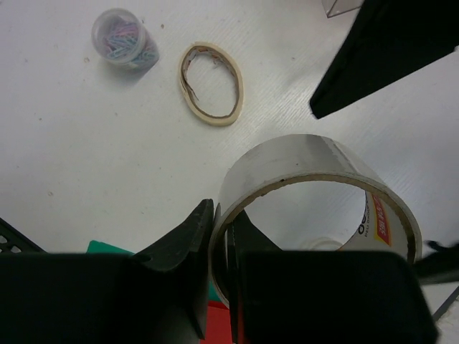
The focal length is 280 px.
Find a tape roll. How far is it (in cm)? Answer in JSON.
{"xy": [198, 48], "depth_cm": 34.7}
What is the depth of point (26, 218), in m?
0.358
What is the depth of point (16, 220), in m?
0.359
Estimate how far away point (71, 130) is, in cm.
35.9
